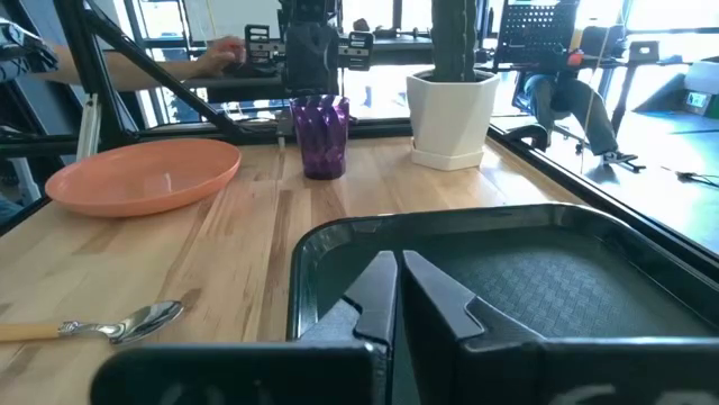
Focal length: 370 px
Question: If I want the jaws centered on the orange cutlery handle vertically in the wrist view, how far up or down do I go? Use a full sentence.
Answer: Measured in the wrist cam image, the orange cutlery handle's vertical distance from the end effector's aim line is 0.143 m down.

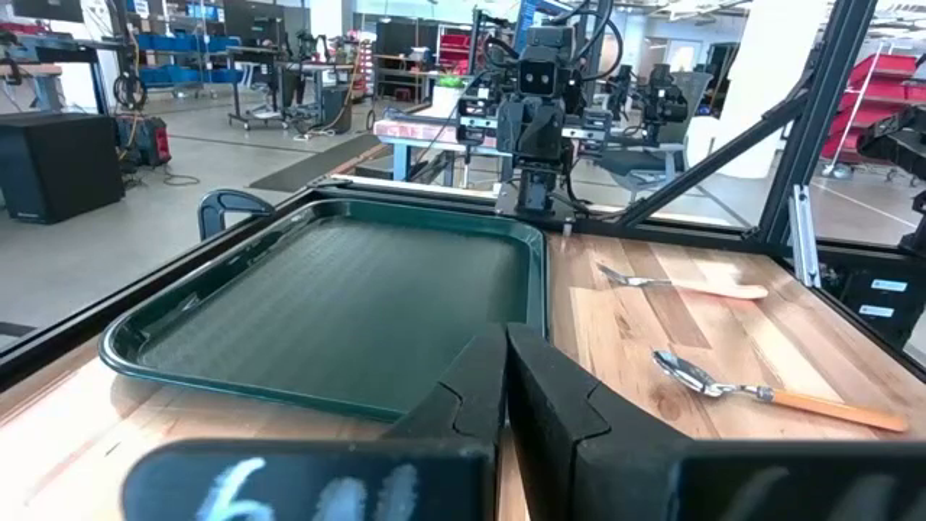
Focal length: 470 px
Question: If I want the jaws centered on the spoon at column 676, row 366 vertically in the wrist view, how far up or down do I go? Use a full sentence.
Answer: Measured in the wrist cam image, the spoon at column 676, row 366's vertical distance from the end effector's aim line is 0.160 m down.

